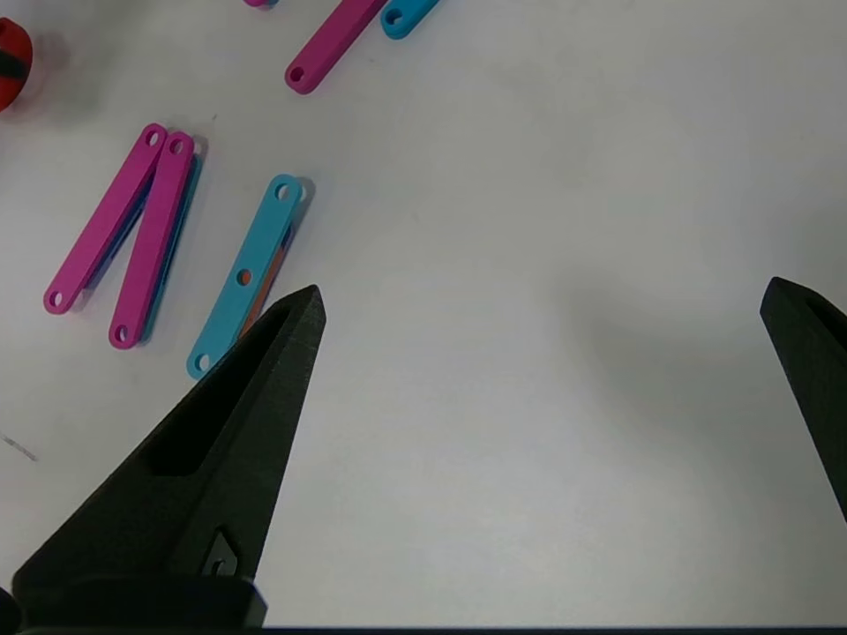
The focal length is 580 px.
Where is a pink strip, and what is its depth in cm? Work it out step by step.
Location: (163, 199)
Edges: (121, 348), (184, 133)
Span in pixels = √((184 − 121)² + (348 − 133)²) = 224 px
Real span ≈ 12.8 cm
Distance = focal length × real span ÷ span in pixels = 580 × 12.8 ÷ 224 = 33.1 cm
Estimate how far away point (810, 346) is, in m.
0.105
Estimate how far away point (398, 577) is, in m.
0.267
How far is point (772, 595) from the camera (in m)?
0.225
